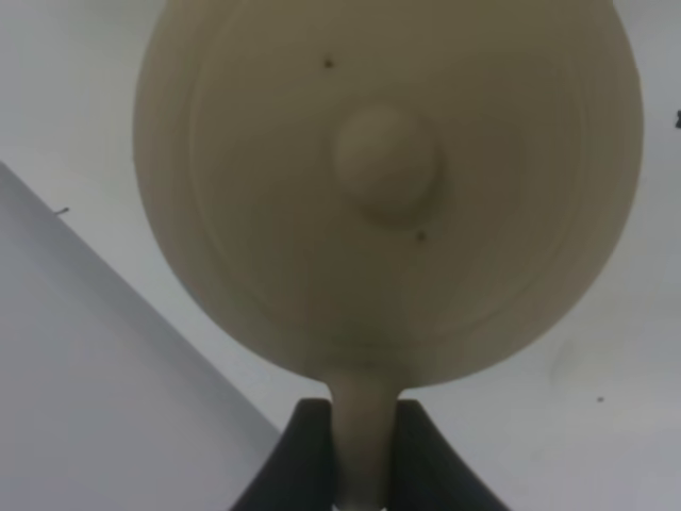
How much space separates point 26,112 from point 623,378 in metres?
0.270

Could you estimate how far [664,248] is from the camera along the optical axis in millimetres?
242

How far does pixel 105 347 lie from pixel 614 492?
0.883ft

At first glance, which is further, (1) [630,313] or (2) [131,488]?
(2) [131,488]

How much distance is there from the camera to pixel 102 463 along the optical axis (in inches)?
13.60

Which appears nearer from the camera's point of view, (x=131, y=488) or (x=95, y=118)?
(x=95, y=118)

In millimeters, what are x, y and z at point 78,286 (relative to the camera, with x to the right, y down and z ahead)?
(-122, 16, 306)

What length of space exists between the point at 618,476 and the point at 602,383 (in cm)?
7.4

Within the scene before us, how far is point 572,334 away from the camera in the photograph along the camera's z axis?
10.67 inches

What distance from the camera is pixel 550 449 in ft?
1.044

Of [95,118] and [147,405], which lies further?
[147,405]

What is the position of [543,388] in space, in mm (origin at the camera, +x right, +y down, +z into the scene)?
(92, 61, 292)

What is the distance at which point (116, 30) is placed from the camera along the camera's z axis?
0.226 metres

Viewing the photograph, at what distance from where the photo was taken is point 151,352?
1.076 ft

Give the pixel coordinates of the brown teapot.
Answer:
(385, 192)

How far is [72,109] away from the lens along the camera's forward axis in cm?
24.8

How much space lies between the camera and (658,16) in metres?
0.183

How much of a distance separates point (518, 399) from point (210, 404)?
0.519ft
